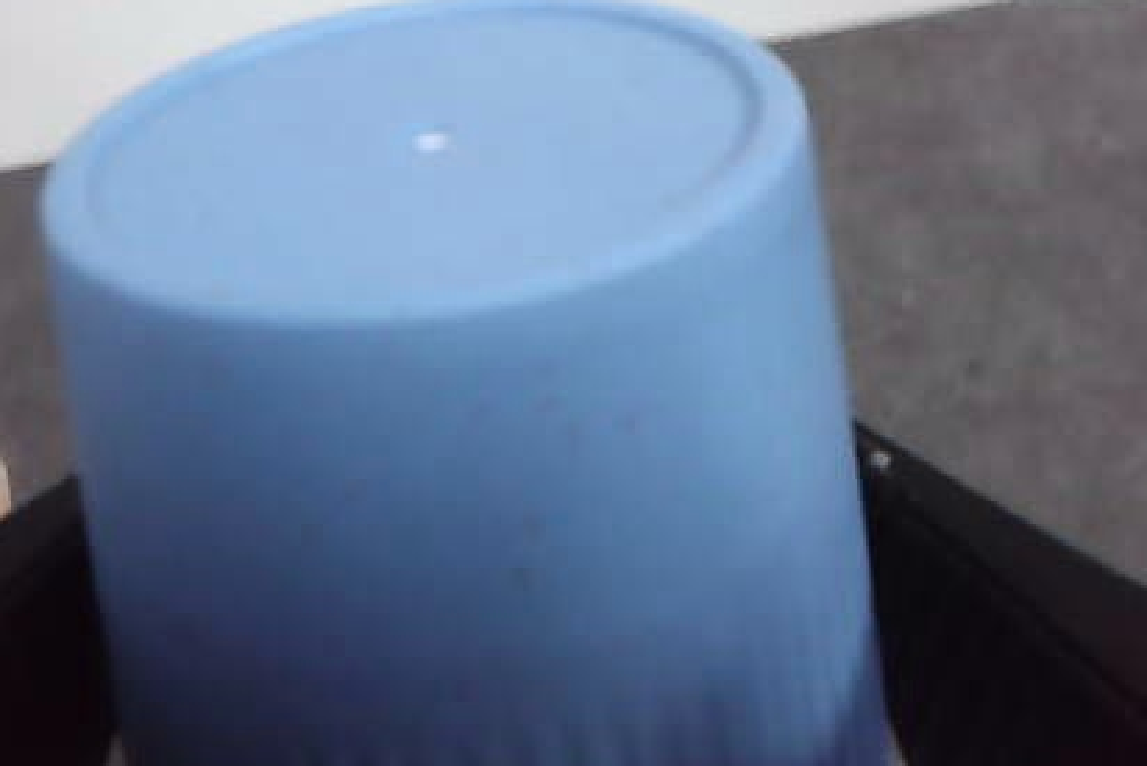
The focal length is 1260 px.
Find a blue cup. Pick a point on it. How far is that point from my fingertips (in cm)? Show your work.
Where the fingertips would meet: at (498, 468), depth ≈ 13.3 cm
Blue cup: at (444, 293), depth ≈ 7.5 cm
Forward = object depth - fingertip depth = 7.5 - 13.3 = -5.8 cm
Right of the fingertips ≈ -0.3 cm
Down from the fingertips ≈ -2.2 cm
Total distance = sqrt(forward^2 + right^2 + down^2) = sqrt((-5.8)^2 + (-0.3)^2 + (-2.2)^2) = 6.2 cm
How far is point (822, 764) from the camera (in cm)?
9.2
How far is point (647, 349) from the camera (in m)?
0.078
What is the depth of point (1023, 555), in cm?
10.0
